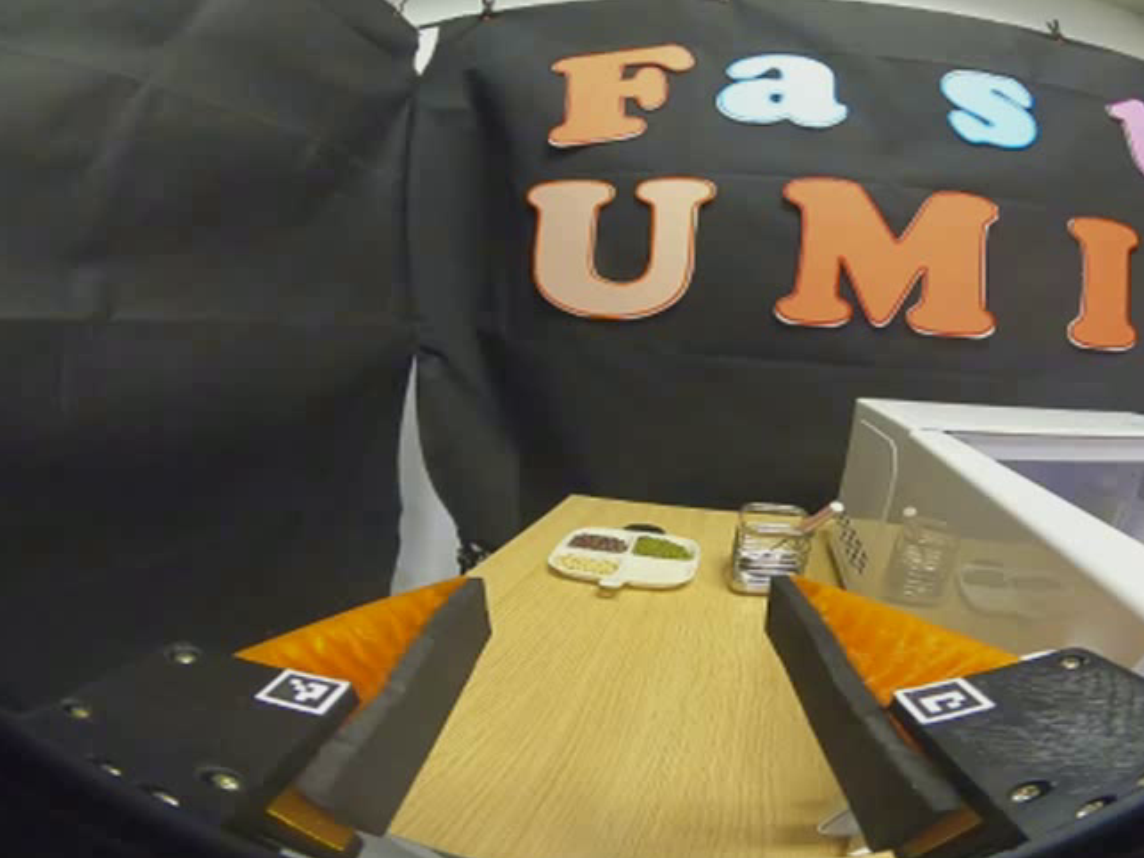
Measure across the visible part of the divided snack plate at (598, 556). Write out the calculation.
Actual span ≈ 17.2 cm
Edge pixels: (550, 554), (696, 567)
Span in pixels = √((696 − 550)² + (567 − 554)²) = 147 px
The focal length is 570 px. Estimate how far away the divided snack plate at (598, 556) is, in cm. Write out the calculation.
Distance = focal length × actual span ÷ span in pixels = 570 × 17.2 ÷ 147 = 66.7 cm
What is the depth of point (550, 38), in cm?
100.9
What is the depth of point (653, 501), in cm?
96.6
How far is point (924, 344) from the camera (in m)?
0.830
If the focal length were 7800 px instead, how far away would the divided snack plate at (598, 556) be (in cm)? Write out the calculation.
Distance = focal length × actual span ÷ span in pixels = 7800 × 17.2 ÷ 147 = 912.7 cm
